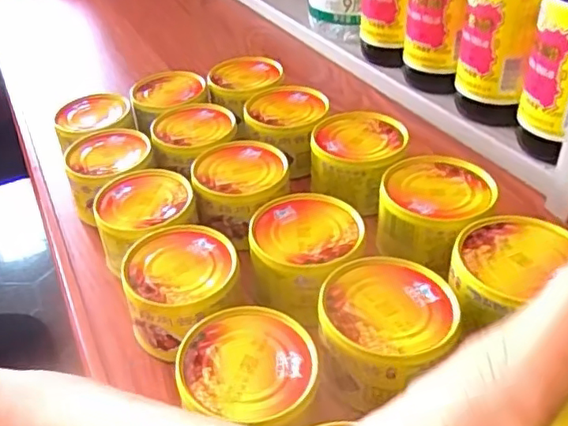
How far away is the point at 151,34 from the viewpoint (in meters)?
1.218

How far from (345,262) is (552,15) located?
0.226 m

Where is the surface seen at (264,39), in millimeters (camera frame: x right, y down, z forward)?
(-28, -235, 799)

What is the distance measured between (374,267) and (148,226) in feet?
0.481

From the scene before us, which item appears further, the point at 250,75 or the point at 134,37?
the point at 134,37

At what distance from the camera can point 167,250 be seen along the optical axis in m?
0.368

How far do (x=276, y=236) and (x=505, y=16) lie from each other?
0.246 meters

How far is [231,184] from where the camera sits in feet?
1.377

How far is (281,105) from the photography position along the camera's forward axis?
51.2cm

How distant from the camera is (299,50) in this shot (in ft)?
2.443

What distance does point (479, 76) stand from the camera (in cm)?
50.2

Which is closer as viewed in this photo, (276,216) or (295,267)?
(295,267)

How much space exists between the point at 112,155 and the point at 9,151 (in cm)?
93.1

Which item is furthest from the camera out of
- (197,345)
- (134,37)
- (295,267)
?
(134,37)

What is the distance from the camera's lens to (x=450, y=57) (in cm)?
53.8

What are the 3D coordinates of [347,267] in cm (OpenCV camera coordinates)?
(3.5, 3.1, 34.8)

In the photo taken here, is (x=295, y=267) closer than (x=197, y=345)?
No

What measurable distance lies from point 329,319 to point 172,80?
0.335m

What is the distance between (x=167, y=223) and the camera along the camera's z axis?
384 millimetres

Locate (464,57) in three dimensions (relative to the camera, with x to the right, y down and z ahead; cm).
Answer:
(14.6, -12.9, 51.3)

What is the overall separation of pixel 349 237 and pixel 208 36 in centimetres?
76.2

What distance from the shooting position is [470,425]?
0.442 feet

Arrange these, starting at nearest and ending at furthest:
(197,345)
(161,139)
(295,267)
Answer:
(197,345)
(295,267)
(161,139)
